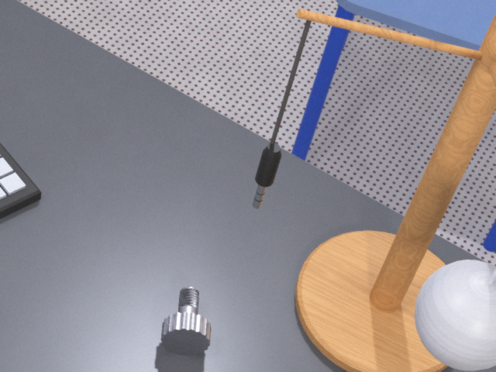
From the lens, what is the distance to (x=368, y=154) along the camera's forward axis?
7.948ft

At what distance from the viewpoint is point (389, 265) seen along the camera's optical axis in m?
1.021

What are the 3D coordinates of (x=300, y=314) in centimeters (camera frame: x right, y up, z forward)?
(4.3, -10.4, 105.0)

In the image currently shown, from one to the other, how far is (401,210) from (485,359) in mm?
1600

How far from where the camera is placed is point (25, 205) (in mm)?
1076

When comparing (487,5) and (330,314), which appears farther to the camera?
(487,5)

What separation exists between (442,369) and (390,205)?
1.315 meters

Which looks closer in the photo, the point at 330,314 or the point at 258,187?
the point at 258,187

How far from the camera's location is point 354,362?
1.024 metres

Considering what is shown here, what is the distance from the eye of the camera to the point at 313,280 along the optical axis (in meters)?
1.068

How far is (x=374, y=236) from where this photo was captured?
1.109 m

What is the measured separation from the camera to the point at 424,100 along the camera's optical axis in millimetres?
2542

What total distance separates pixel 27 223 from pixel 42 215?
0.58 inches

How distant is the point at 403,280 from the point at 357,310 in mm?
53

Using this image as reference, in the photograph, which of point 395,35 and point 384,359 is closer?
point 395,35

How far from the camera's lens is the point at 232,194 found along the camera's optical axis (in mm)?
1129

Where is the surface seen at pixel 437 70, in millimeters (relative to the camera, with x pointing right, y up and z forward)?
(382, 232, 2603)
